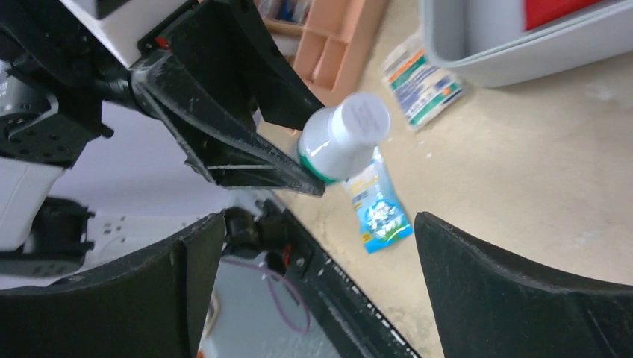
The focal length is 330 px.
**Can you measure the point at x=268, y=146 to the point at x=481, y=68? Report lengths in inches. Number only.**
9.3

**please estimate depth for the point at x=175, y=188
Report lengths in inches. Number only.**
31.7

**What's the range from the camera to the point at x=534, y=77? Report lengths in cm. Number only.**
32.1

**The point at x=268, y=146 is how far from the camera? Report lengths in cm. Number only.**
19.6

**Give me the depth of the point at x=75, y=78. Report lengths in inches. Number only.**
8.5

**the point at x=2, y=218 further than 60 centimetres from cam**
No

